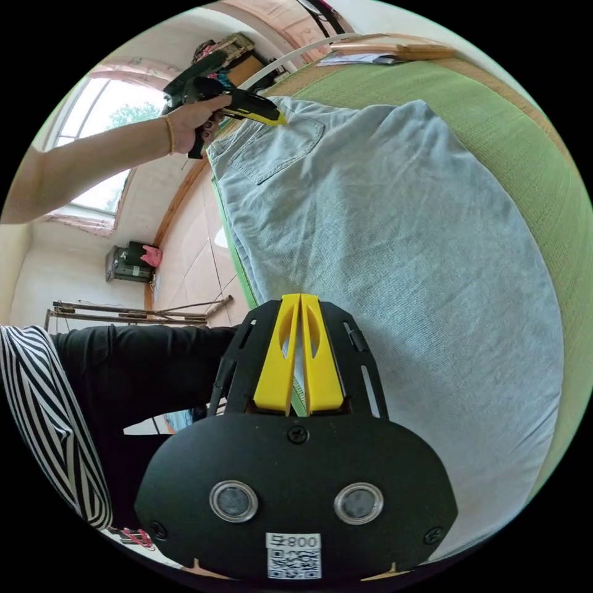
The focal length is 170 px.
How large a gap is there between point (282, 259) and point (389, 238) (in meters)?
0.112

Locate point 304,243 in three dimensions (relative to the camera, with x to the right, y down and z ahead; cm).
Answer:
(0.5, -6.2, 17.9)

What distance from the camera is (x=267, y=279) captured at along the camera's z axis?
0.617 ft

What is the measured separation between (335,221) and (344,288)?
2.77 inches

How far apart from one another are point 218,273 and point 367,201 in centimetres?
137.9

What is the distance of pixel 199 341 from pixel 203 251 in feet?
5.050

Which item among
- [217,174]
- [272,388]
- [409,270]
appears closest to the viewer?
[272,388]

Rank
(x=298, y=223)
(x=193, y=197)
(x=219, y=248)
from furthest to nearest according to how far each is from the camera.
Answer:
(x=193, y=197) > (x=219, y=248) > (x=298, y=223)

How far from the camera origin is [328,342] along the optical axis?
85 millimetres

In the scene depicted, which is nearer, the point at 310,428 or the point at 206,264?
the point at 310,428

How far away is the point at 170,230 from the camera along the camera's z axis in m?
2.239

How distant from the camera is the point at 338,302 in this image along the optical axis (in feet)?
0.513

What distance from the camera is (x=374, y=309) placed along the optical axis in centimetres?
14.3

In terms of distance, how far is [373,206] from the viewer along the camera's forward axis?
0.489 ft

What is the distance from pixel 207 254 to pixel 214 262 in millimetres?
180

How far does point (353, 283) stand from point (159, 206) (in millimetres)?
3322

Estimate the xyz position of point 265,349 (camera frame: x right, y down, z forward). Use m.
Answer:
(-0.016, 0.022, 0.080)

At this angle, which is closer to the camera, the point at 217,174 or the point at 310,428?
the point at 310,428

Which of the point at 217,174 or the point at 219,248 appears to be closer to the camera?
the point at 217,174

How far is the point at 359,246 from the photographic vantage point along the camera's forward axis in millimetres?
153

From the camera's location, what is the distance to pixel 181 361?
24.8 cm

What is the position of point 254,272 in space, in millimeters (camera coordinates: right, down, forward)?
(-54, -35, 197)

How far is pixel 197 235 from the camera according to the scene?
163.0 cm
